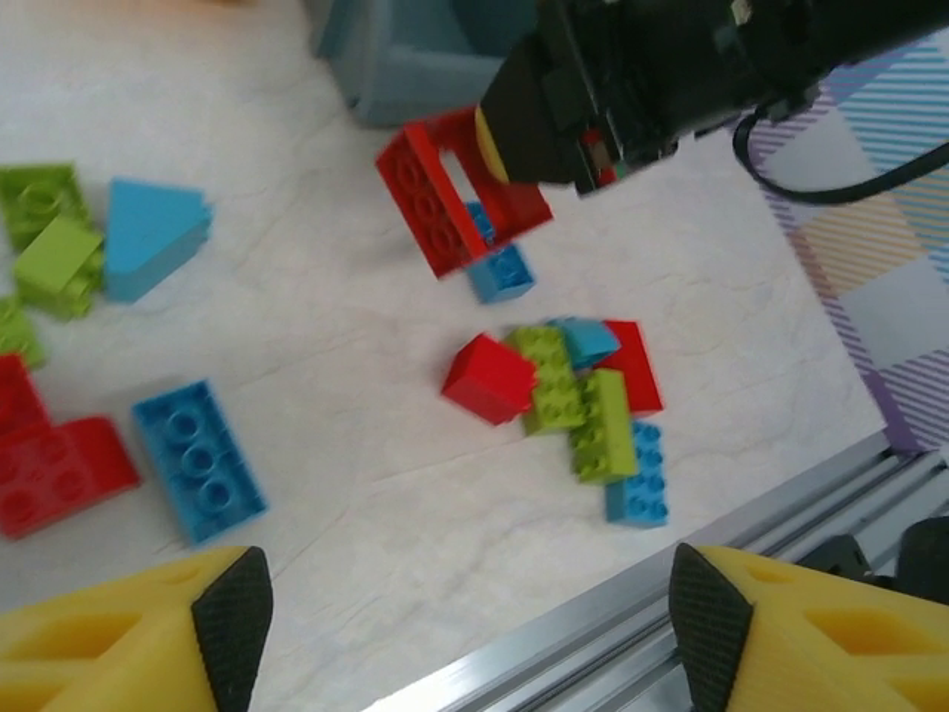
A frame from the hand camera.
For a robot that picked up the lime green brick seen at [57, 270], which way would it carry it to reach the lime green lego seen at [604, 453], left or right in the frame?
right

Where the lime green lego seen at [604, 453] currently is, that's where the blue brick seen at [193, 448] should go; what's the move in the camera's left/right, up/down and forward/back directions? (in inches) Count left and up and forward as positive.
(-7.5, -0.7, 3.8)

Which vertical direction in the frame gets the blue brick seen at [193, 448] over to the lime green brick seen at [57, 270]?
up

